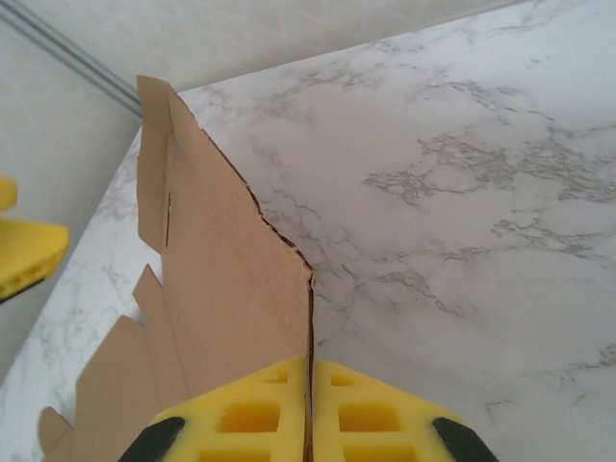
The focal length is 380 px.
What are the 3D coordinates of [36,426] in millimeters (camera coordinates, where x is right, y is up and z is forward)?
(-350, -248, 484)

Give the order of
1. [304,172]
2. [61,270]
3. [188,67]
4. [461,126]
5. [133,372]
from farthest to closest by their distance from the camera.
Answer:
[61,270]
[188,67]
[133,372]
[304,172]
[461,126]

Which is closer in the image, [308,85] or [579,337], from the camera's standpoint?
[579,337]

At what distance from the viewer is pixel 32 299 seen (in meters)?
0.660

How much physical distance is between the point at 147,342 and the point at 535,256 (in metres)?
0.380

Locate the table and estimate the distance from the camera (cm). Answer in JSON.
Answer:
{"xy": [462, 173], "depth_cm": 27.3}

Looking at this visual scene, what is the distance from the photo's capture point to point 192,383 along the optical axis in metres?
0.344

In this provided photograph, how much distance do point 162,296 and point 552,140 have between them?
1.297ft

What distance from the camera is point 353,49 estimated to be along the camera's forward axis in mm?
415

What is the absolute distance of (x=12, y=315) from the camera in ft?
2.106

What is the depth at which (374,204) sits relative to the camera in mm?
308

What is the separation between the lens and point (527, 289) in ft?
0.713

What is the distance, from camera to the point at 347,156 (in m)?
0.350

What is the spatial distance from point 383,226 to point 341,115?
0.475 ft

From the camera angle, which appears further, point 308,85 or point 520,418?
point 308,85

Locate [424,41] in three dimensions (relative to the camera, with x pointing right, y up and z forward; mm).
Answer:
(110, 180, 352)

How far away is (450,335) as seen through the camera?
9.13 inches

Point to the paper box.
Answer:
(222, 319)

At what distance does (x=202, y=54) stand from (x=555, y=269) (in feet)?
1.752
